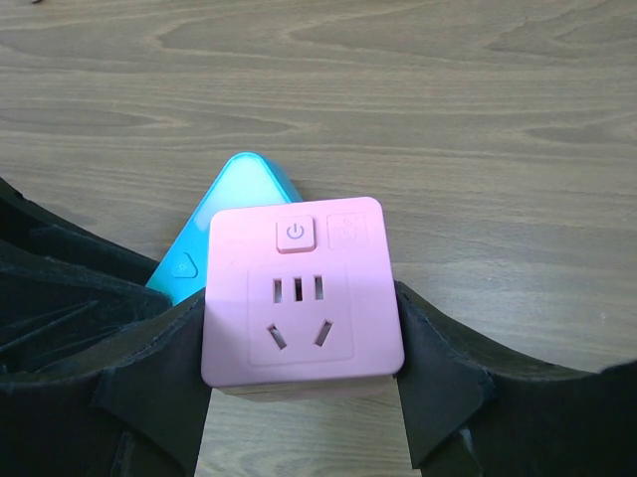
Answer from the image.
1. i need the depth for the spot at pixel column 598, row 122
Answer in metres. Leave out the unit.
0.224
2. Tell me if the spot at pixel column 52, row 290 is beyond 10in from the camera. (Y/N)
N.
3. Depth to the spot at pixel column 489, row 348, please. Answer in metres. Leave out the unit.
0.085
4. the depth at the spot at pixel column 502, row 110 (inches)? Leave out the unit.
9.3
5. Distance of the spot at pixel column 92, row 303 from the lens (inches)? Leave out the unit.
7.1
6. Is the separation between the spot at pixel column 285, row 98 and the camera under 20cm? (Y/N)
N.
